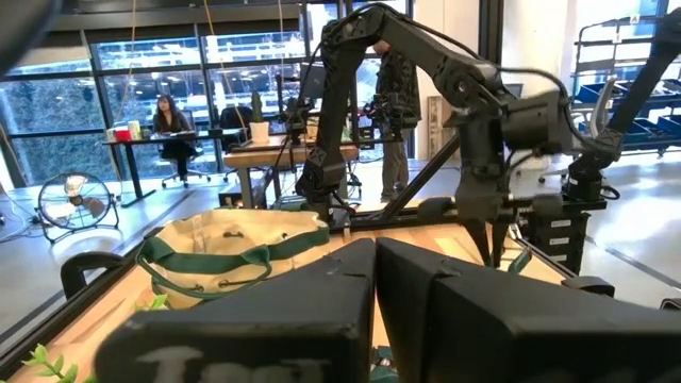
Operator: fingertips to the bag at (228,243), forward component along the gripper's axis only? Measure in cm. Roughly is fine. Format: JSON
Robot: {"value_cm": 30}
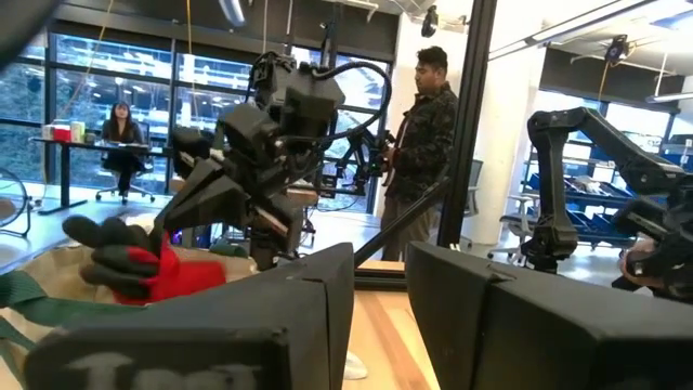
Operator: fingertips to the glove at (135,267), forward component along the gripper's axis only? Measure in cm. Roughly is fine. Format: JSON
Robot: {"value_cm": 16}
